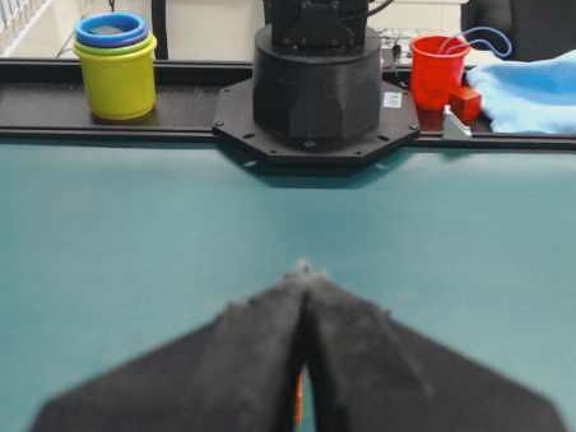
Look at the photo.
Input: how wide would u say the red cup at x=437, y=74 is
Answer in inches. A rough figure will do.
Output: 2 inches.
Input: What's your best estimate of how long the red cup at x=437, y=74 is (inches)? A rough figure will do.
Output: 3 inches.
Input: What is the true 3D distance from the red cup at x=437, y=74 to the blue cloth at x=562, y=94 (inches)? A rough figure will do.
Output: 5 inches.
